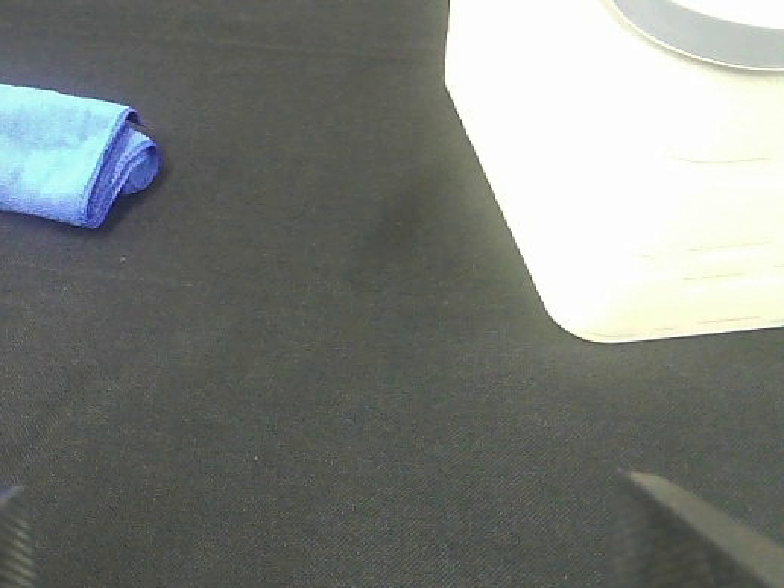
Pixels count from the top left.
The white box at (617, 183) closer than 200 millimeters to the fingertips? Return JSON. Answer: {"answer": false}
